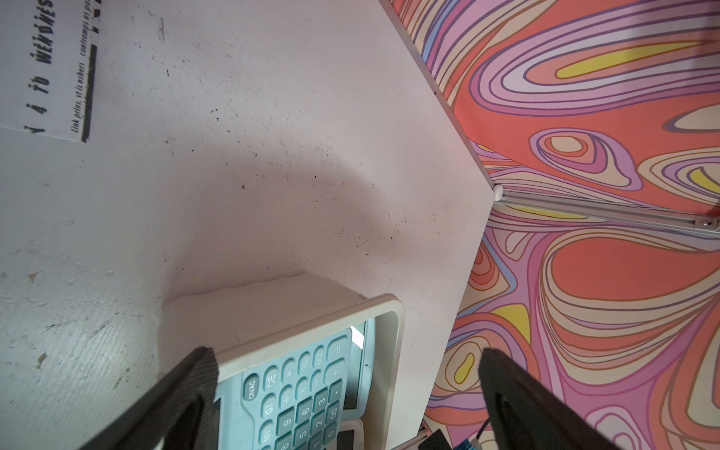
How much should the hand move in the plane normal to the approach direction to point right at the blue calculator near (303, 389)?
Left by 1.9 inches, down by 4.7 inches
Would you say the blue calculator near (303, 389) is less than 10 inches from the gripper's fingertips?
Yes
